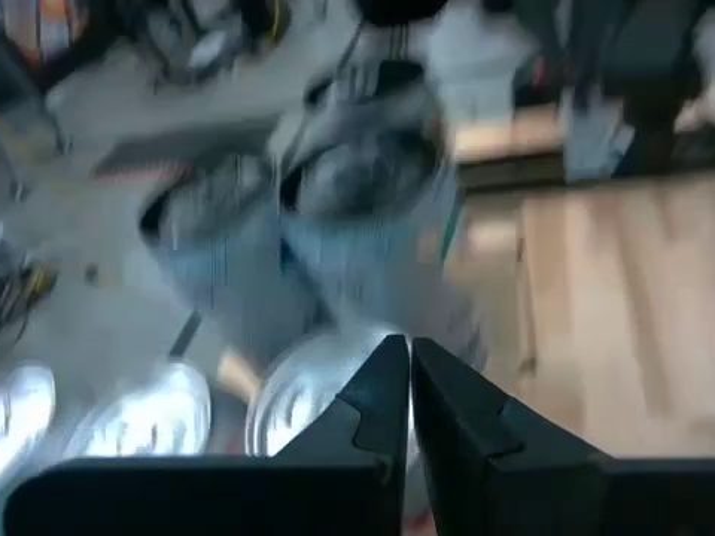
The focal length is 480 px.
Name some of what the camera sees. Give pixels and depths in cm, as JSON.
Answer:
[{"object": "can tops", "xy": [309, 402], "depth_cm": 13.7}]

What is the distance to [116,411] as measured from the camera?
155 mm

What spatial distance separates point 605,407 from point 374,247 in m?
0.32

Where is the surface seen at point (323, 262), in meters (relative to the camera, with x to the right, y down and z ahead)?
(-0.010, -0.002, 0.143)

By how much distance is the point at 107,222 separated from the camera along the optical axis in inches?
107.17

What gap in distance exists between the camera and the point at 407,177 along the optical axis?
0.14m

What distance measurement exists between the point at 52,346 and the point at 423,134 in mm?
2387

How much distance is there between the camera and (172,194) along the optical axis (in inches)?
7.09

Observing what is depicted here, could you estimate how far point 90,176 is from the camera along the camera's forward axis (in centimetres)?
322.8

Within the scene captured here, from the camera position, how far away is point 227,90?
3578mm

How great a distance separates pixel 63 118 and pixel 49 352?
2996mm

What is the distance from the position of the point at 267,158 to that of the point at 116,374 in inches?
76.05

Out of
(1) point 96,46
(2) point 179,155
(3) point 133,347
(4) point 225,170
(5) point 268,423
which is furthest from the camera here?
(1) point 96,46

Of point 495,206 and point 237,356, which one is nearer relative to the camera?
point 237,356

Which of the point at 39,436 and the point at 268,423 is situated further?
the point at 39,436

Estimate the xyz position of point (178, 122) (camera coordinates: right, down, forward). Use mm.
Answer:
(-1265, -1024, 3416)

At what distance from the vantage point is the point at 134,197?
111.14 inches

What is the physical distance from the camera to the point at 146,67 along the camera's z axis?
4.50m
